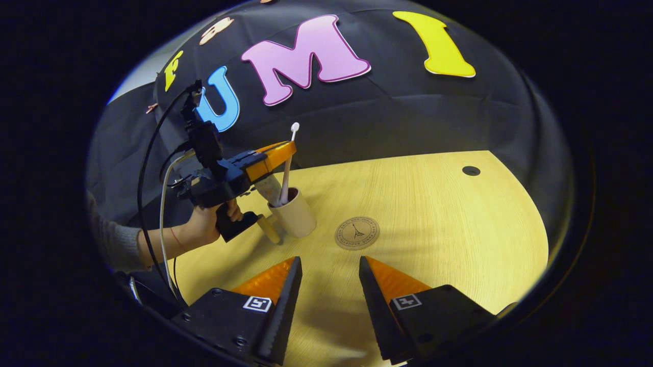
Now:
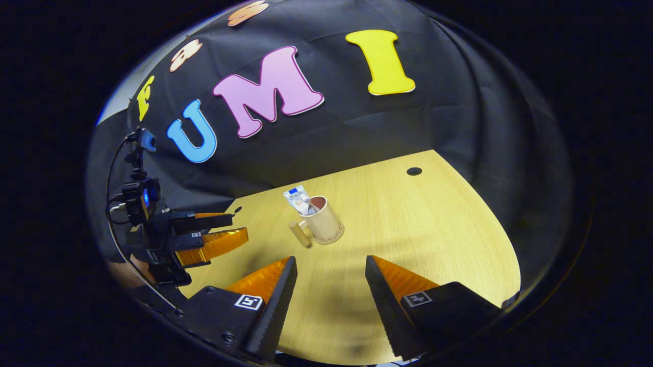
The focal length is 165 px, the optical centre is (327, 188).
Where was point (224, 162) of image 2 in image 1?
[245, 134]
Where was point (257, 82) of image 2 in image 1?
[291, 47]
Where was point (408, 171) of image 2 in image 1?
[464, 170]
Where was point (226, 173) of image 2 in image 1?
[247, 147]
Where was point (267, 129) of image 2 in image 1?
[298, 97]
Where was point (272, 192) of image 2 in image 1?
[296, 174]
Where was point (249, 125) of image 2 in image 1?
[277, 91]
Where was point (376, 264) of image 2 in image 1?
on the gripper
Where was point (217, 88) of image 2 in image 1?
[245, 54]
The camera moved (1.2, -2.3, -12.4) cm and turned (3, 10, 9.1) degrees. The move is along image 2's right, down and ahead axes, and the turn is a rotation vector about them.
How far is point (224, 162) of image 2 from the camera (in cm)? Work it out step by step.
Same point in image 1: (245, 134)
Lens distortion: too large to triangulate
Estimated depth: about 66.3 cm
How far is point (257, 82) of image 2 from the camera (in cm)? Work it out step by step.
Same point in image 1: (291, 47)
Lens distortion: too large to triangulate
Estimated depth: about 41.4 cm
